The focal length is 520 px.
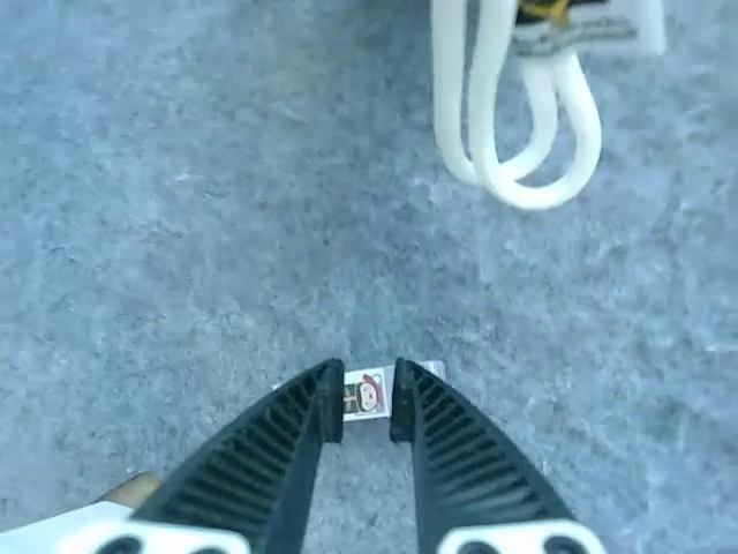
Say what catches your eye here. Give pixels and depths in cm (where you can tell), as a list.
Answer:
- small white eraser (369, 389): 16.9 cm
- looped white cable (543, 127)

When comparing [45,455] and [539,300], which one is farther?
[45,455]

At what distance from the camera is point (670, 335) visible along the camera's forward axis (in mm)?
156

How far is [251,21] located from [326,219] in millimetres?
102

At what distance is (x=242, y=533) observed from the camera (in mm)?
78

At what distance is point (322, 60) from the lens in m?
0.21

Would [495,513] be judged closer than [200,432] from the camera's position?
Yes

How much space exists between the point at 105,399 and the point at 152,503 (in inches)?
6.72

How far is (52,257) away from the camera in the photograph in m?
0.25

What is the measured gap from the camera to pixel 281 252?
208 mm

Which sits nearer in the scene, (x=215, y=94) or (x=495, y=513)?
(x=495, y=513)

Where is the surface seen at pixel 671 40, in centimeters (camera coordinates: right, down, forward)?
(9.2, -7.6, 16.6)

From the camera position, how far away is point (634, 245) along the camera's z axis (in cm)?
16.2

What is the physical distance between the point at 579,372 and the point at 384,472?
74 mm

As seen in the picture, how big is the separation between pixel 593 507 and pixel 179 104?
230 millimetres

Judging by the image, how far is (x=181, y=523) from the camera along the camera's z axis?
7.7 cm

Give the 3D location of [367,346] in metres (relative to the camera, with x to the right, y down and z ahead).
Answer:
(-0.006, 0.025, 0.189)

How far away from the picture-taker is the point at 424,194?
0.19 meters
